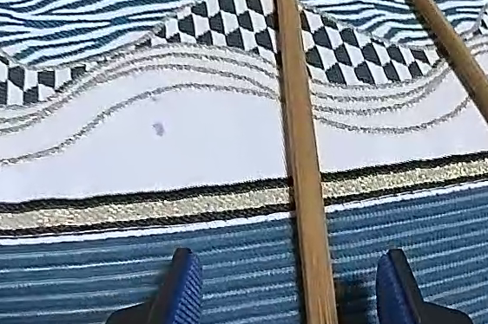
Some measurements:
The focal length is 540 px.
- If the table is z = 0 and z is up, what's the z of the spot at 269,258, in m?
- 0.000 m
